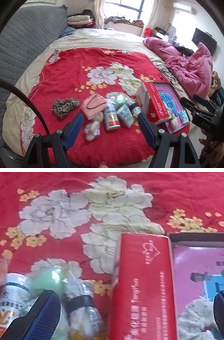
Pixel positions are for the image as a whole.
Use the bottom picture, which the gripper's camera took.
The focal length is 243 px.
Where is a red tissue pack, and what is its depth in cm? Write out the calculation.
Position in the image: (144, 305)
Endpoints: (111, 307), (175, 311)
Size in the image = √((175 − 111)² + (311 − 307)²) = 64 px
Actual size ≈ 7.0 cm
Distance = focal length × actual size / size in the image = 243 × 7.0 / 64 = 26.6 cm
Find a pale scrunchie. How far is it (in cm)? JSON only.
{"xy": [200, 337], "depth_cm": 27.6}
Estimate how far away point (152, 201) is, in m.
0.521
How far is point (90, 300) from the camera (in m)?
0.314
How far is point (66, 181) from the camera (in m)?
0.566
